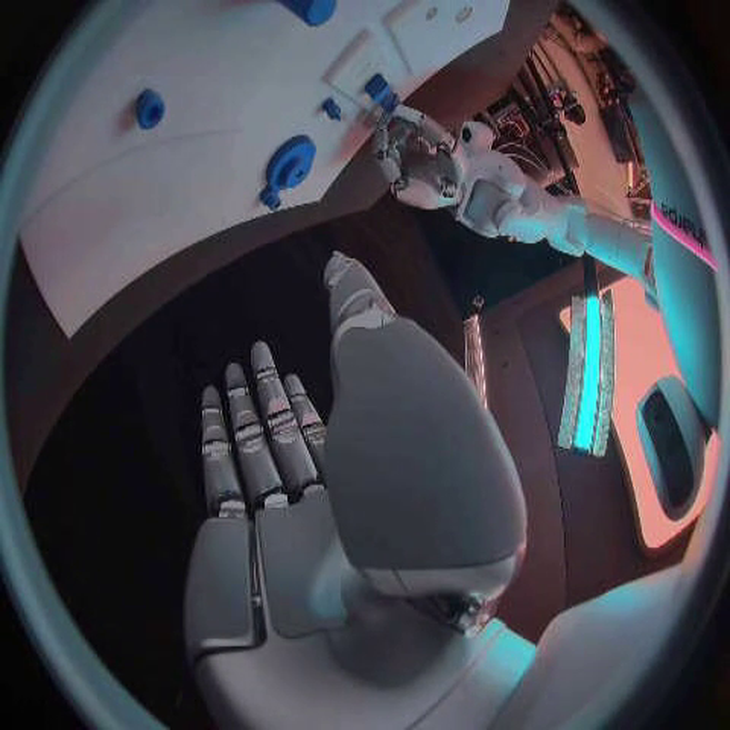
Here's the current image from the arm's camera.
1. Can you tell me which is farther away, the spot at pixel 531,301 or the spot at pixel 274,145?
The spot at pixel 531,301 is the more distant one.
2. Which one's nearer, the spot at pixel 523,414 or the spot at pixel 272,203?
Going with the spot at pixel 272,203.
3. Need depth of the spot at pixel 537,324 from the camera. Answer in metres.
Approximately 1.98 meters.
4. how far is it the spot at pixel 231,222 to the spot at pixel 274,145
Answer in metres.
That's roughly 0.09 meters.
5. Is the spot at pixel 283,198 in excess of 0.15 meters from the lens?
Yes.
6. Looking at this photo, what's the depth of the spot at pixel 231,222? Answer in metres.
Approximately 0.19 meters.
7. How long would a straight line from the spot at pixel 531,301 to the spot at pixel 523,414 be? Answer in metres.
Roughly 1.47 meters in a straight line.
